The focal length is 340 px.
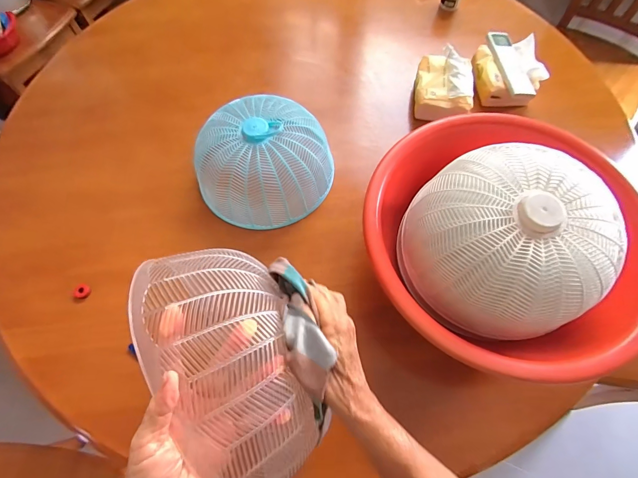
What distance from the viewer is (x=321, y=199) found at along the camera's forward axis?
58.5cm

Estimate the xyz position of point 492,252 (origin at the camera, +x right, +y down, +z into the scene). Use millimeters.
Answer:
(181, 14, 354)

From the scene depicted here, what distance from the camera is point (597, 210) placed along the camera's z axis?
355 mm

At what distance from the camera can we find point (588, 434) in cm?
124.7

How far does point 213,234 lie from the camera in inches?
23.04

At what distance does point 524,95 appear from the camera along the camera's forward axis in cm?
63.1

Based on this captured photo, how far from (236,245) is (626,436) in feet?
4.867

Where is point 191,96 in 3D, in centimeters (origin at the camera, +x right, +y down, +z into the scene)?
(-26.3, -29.5, 69.9)

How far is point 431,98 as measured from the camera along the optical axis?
62.4 cm

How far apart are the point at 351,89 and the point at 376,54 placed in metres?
0.130

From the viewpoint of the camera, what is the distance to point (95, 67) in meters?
0.726

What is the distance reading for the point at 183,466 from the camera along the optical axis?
0.264 m

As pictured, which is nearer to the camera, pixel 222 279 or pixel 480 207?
pixel 222 279

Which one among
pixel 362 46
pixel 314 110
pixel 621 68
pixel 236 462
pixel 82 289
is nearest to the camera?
pixel 236 462

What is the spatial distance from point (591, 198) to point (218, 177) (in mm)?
476

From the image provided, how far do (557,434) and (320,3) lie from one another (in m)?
1.709

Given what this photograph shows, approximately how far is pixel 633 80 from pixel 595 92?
0.652 m

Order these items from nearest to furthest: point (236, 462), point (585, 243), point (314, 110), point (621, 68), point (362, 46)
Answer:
point (236, 462) → point (585, 243) → point (314, 110) → point (362, 46) → point (621, 68)

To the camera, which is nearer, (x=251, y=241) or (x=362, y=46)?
(x=251, y=241)

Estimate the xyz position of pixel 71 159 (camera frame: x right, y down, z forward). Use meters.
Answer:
(-0.472, -0.152, 0.646)

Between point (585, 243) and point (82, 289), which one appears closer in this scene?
point (585, 243)

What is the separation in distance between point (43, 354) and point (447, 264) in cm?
57.2

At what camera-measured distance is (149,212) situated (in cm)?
61.2
